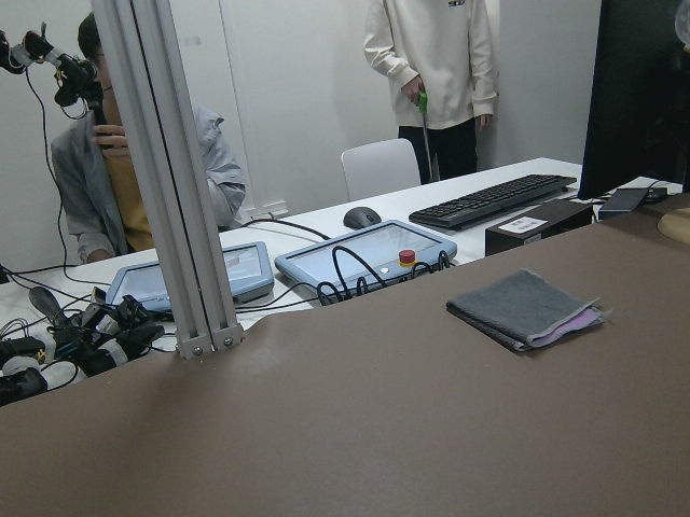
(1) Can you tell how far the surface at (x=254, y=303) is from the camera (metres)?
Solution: 0.867 m
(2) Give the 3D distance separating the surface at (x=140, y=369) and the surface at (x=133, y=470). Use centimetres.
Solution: 14.7 cm
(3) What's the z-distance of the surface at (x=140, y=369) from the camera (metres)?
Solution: 0.529 m
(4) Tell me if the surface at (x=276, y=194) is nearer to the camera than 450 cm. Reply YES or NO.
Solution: YES
